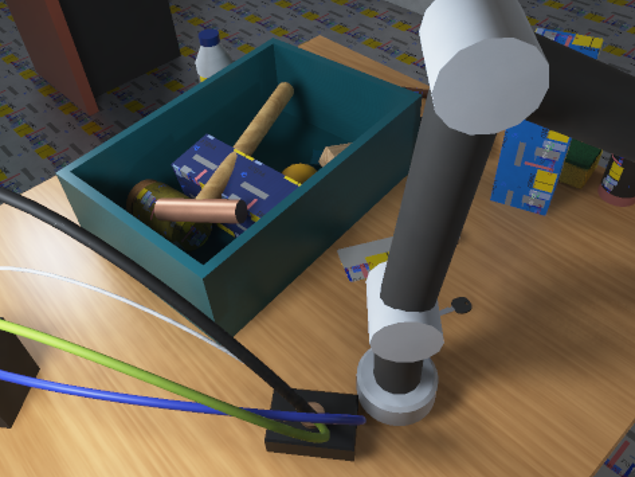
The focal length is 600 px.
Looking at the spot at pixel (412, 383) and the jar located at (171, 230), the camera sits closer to the spot at pixel (412, 383).
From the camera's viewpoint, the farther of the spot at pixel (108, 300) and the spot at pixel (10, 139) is the spot at pixel (10, 139).
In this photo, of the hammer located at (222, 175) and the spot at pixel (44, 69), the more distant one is the spot at pixel (44, 69).
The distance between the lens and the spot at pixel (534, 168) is 74 cm.
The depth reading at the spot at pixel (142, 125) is 75 cm.
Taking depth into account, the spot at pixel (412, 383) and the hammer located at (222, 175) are 32 cm apart.
